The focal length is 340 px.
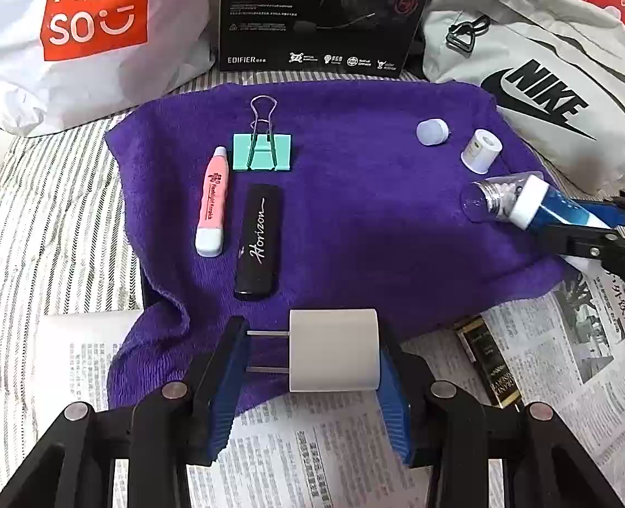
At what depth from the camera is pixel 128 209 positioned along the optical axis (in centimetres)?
17.4

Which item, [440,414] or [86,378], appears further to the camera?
[86,378]

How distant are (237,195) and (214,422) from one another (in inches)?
6.84

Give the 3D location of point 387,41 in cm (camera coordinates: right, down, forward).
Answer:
(8.3, -22.9, 30.9)

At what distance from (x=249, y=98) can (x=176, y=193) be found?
9.8cm

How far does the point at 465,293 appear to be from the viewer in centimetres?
21.1

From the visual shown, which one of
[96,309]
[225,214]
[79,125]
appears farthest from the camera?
[79,125]

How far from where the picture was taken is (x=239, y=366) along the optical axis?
0.100 metres

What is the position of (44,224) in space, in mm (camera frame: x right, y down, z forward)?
(-200, -20, 194)

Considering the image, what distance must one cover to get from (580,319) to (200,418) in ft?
0.974

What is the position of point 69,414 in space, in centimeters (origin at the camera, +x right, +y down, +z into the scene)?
(-6.0, 4.1, 6.1)

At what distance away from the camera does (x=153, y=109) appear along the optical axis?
216 millimetres

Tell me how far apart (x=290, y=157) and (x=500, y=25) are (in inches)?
11.48

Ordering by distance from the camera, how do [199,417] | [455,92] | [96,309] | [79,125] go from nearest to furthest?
[199,417] → [96,309] → [79,125] → [455,92]

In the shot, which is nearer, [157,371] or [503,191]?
[157,371]

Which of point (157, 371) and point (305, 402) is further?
point (305, 402)

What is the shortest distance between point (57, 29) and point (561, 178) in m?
0.515

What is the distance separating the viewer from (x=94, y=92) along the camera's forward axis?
0.215m

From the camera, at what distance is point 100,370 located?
0.154 meters

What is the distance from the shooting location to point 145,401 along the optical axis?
7.1 centimetres

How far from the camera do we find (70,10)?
0.464 feet

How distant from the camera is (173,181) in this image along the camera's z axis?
21.4cm

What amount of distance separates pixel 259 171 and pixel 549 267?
0.724ft
